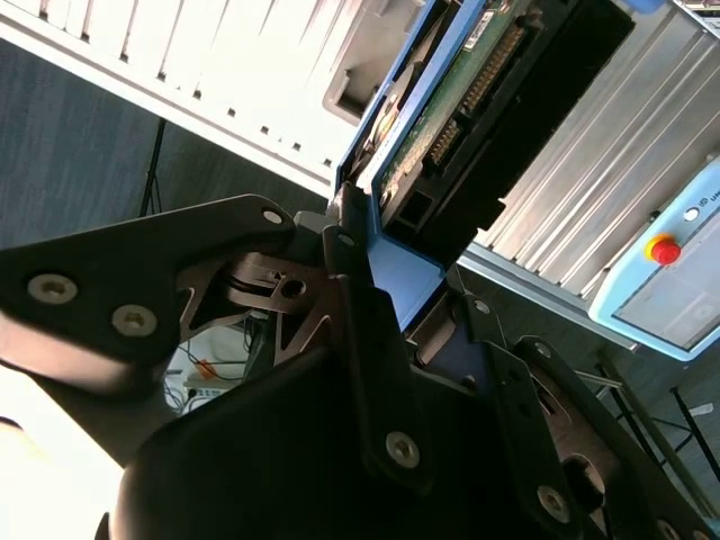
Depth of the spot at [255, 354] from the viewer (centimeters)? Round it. ~135 centimeters.
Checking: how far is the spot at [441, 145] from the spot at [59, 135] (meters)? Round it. ~1.49 meters.
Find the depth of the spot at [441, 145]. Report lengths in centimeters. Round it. ~12 centimeters.
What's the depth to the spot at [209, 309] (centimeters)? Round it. ~10 centimeters.
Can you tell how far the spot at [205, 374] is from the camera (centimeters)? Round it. ~156 centimeters.
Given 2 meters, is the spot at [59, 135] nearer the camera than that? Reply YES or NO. YES.
